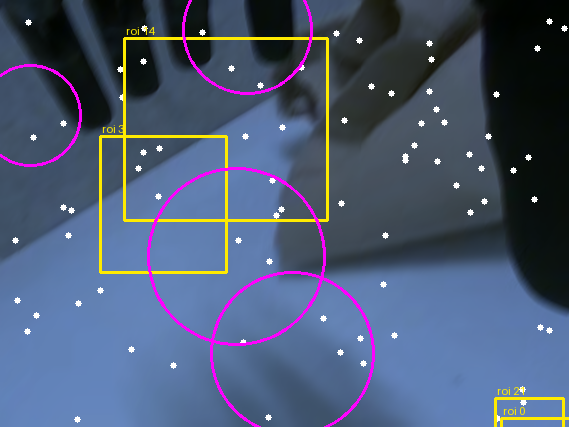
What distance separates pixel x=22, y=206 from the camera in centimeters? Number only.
65.7
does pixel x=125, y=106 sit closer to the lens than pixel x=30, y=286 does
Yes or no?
No.
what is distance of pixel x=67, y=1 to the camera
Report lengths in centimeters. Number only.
63.9
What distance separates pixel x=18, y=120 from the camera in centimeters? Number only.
63.8
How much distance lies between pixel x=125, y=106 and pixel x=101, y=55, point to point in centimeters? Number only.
7.1
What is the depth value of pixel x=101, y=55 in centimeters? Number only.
66.9
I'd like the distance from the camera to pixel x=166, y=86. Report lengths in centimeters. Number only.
72.8
